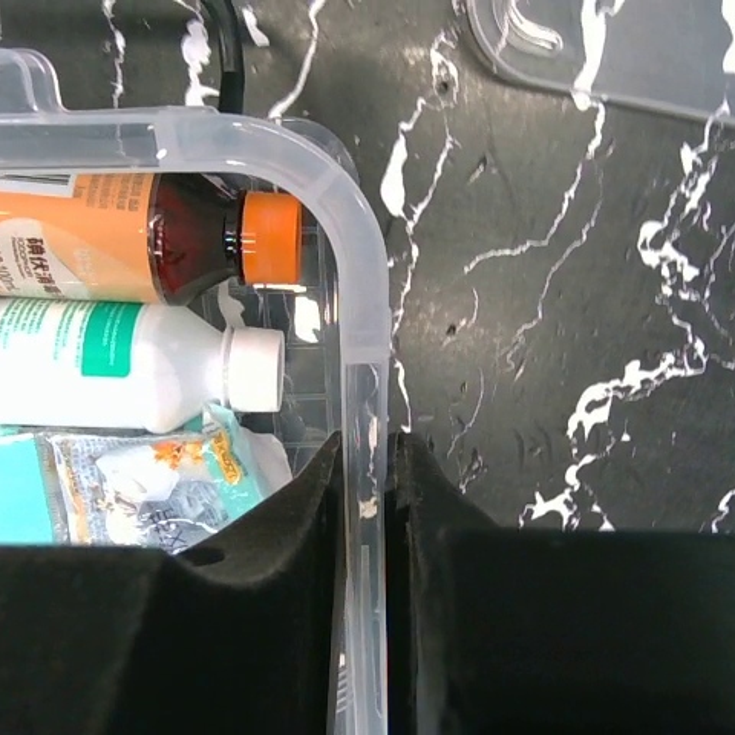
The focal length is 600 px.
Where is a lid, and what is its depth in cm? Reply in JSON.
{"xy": [270, 215], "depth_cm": 17.8}
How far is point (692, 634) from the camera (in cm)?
3.1
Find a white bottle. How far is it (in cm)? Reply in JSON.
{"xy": [22, 360], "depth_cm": 18.0}
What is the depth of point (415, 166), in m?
0.209
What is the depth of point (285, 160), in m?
0.094
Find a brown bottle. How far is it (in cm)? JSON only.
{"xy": [147, 238], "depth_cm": 16.7}
